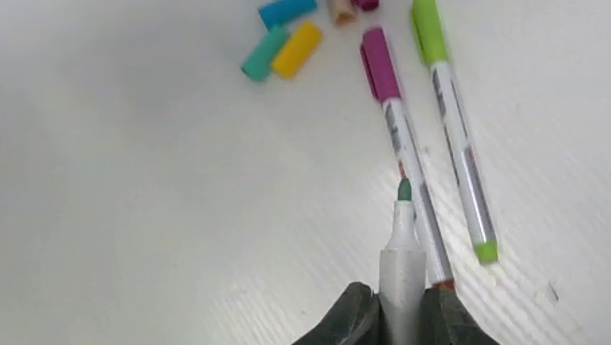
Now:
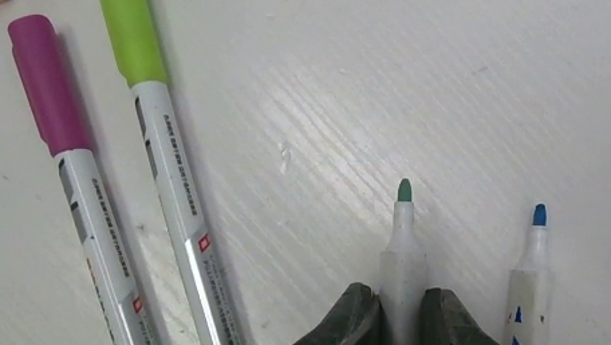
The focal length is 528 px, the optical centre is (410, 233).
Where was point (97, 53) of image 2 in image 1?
[405, 49]
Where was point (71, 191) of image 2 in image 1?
[393, 121]
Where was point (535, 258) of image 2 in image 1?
out of view
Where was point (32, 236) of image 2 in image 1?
[361, 152]
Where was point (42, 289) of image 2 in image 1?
[365, 182]
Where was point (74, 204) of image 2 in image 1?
[394, 129]
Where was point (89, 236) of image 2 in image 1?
[402, 146]
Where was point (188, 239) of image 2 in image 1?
[462, 151]
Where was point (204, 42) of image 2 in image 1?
[469, 43]
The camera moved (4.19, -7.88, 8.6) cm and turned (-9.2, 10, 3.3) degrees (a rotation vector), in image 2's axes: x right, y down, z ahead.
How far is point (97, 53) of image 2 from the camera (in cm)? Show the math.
Same point in image 1: (405, 49)
Lens distortion: small
Without the rotation = (405, 49) rotated by (9.2, -10, -3.3) degrees = (293, -54)
Shift in x = 293 - 97 = 196 px
Pixels from centre = 293 - 410 = -117 px
Depth = (focal length * move right - pixels from centre * move ahead) / shift = (528 * 4.19 - (-117) * 8.6) / 196 = (2212.32 - (-1006.2)) / 196 = 3218.52 / 196 = 16.4 cm
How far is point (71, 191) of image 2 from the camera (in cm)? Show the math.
Same point in image 1: (393, 121)
Lens distortion: small
Without the rotation = (393, 121) rotated by (9.2, -10, -3.3) degrees = (286, 29)
Shift in x = 286 - 71 = 215 px
Pixels from centre = 286 - 410 = -124 px
Depth = (focal length * move right - pixels from centre * move ahead) / shift = (528 * 4.19 - (-124) * 8.6) / 215 = (2212.32 - (-1066.4)) / 215 = 3278.72 / 215 = 15.2 cm
